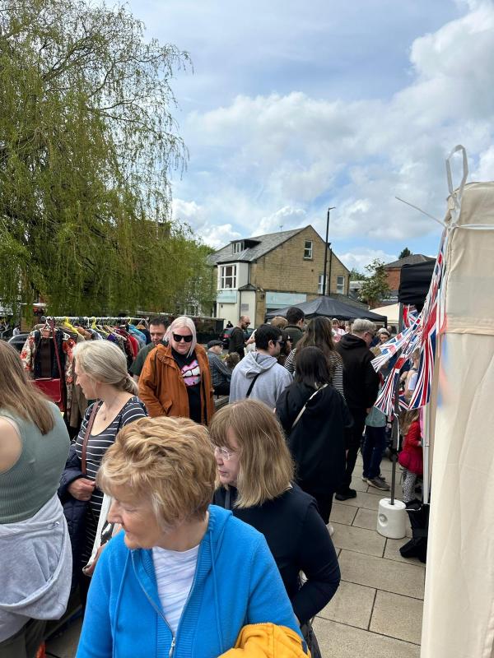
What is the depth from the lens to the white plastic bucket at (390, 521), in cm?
409.8
